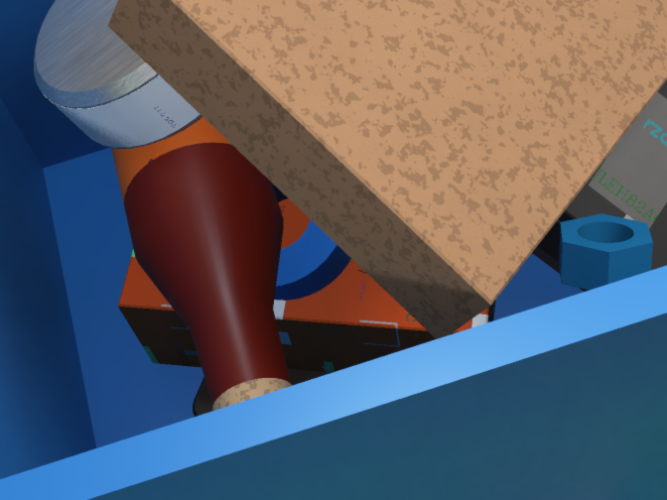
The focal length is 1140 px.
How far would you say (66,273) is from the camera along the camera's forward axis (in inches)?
23.32

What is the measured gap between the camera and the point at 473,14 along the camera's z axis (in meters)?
0.36

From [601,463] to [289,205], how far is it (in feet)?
0.64

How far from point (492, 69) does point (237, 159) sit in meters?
0.12

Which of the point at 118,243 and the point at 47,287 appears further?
the point at 118,243

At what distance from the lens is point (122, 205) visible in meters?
0.61

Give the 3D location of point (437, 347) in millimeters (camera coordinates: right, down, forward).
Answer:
(28, 26, 307)

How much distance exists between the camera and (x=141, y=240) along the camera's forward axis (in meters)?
0.43

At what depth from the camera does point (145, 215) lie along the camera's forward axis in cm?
43.3

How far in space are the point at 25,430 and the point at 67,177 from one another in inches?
8.86

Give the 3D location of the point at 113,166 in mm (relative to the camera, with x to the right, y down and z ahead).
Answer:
(-120, -46, 624)

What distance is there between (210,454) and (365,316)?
0.20m

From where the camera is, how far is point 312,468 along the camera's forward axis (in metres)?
0.32

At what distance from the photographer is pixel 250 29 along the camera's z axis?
1.071 ft

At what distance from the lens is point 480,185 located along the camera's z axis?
33.7 centimetres
